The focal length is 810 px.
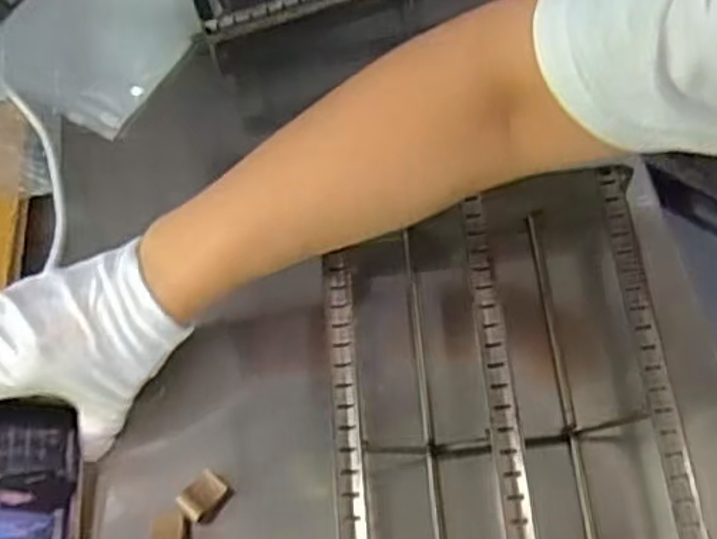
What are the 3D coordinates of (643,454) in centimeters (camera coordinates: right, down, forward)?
(18.4, 11.9, 50.7)

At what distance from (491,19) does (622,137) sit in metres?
0.082

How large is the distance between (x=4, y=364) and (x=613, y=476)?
14.33 inches

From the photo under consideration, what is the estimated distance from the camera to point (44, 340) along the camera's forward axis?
0.466 meters

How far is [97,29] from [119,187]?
0.140 metres

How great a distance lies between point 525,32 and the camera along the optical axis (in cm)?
35.9

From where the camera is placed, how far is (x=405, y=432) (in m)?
0.527

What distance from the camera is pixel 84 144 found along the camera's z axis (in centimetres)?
64.7

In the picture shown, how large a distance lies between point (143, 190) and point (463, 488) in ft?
1.110

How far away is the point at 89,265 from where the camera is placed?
498mm

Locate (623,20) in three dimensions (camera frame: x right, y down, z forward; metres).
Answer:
(0.102, -0.095, 0.302)

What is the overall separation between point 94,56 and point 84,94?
1.54 inches

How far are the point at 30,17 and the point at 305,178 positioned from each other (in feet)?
1.294

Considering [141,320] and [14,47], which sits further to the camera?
[14,47]

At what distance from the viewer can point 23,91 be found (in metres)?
0.653

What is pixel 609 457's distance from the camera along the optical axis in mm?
507

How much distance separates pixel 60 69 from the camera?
666mm

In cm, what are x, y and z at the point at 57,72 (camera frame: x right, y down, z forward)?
(-23.1, -15.4, 66.5)

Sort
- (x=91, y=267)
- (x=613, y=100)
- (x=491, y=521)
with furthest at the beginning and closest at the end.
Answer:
(x=491, y=521) > (x=91, y=267) > (x=613, y=100)

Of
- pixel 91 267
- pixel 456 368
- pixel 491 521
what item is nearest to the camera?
pixel 91 267

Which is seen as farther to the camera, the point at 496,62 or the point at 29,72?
the point at 29,72

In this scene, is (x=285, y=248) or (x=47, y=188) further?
(x=47, y=188)

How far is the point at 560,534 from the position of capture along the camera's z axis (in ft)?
1.646
